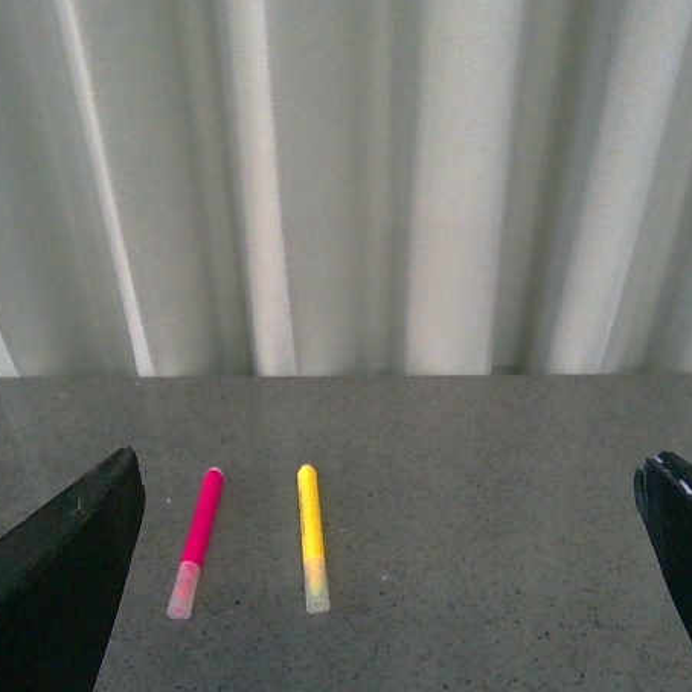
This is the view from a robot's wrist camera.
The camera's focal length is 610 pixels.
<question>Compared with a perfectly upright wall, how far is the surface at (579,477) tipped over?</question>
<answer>90 degrees.</answer>
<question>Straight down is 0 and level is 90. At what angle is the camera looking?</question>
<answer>60 degrees.</answer>
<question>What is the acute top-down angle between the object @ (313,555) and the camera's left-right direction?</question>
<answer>84 degrees.</answer>
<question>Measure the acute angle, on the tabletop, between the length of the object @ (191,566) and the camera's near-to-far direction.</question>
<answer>1 degree.</answer>
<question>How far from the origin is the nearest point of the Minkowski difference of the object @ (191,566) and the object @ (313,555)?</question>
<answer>61 mm.</answer>
